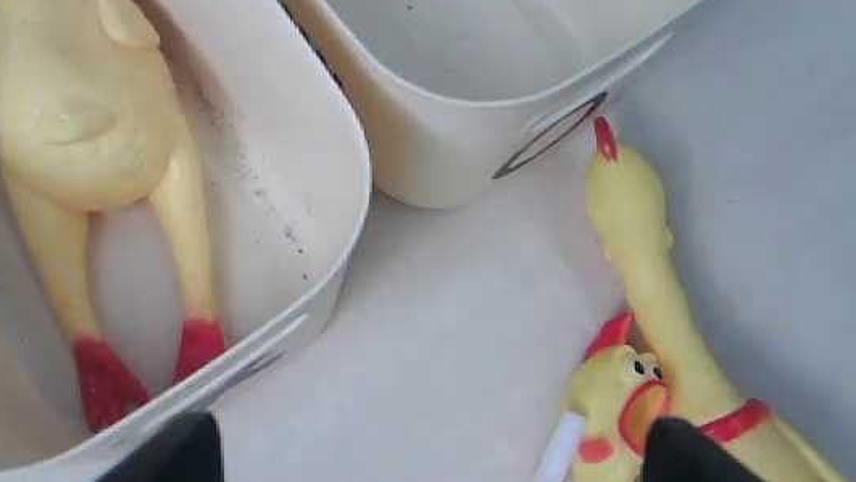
[INFO] lateral correction for the whole rubber chicken located at (x=87, y=124) (cm): left by 14.2
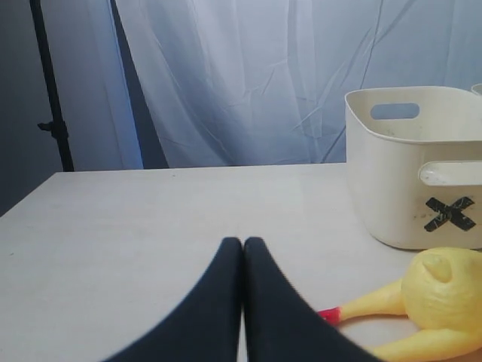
[INFO] lateral correction for the whole rubber chicken located at (x=439, y=289) (cm): right by 16.2
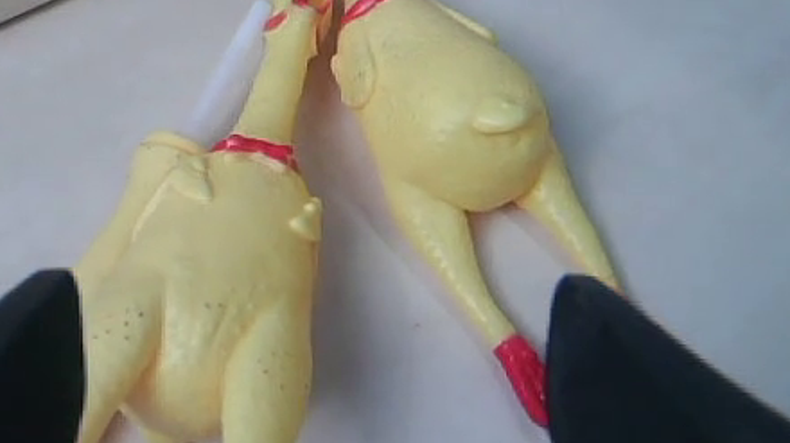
[INFO] lateral correction for the whole rubber chicken located at (x=453, y=115) (cm): right by 6.2
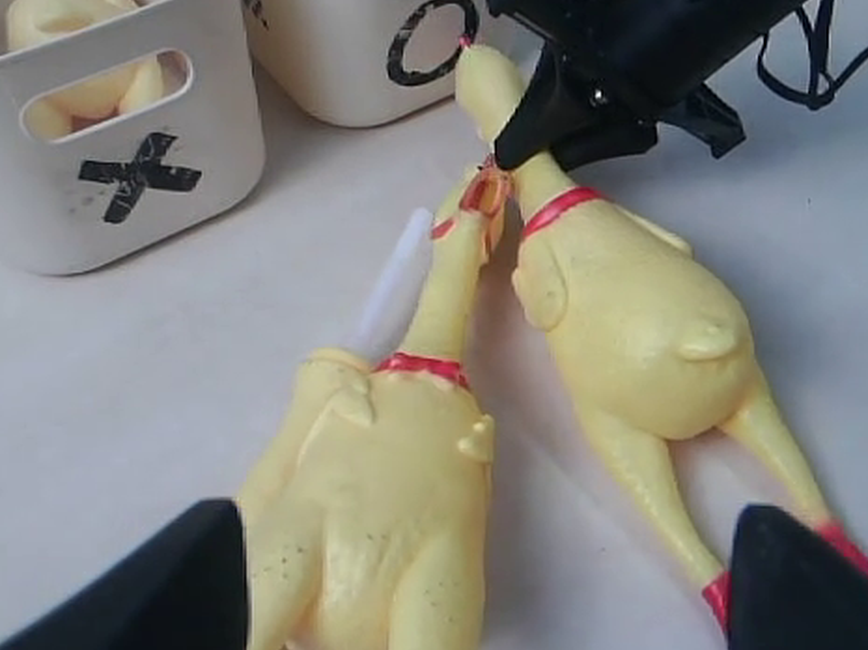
[INFO] lateral correction for the whole rubber chicken located at (x=648, y=335) (cm): right by 6.9
